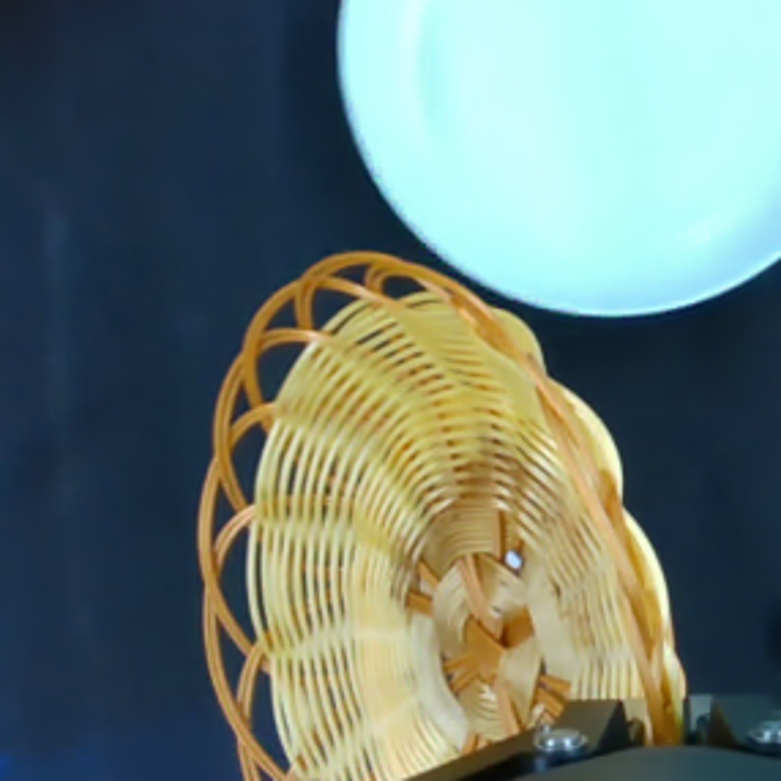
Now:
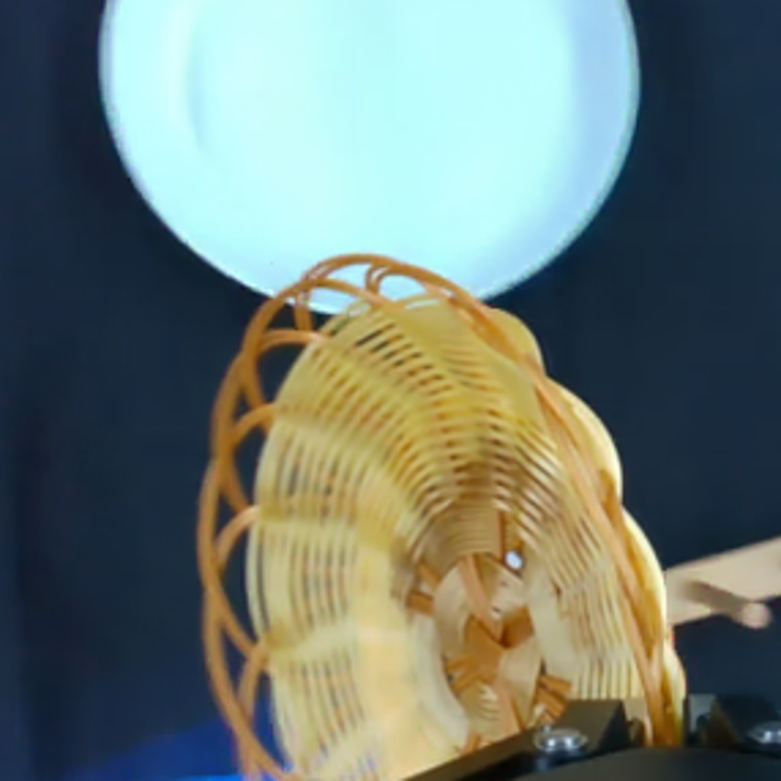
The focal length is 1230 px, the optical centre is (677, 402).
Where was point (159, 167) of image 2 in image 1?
[395, 157]
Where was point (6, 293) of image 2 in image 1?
[243, 284]
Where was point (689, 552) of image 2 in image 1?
out of view
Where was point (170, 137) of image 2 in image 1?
[405, 126]
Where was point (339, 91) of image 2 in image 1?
[572, 74]
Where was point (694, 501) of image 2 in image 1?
out of view
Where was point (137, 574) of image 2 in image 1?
hidden
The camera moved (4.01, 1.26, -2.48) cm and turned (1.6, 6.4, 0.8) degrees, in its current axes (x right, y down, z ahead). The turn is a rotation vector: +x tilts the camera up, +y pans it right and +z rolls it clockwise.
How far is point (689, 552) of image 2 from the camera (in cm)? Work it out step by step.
Same point in image 1: out of view, so can't triangulate
Depth by eye: about 51.7 cm
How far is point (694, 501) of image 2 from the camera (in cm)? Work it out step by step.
Same point in image 1: out of view, so can't triangulate
Depth by eye: about 51.8 cm
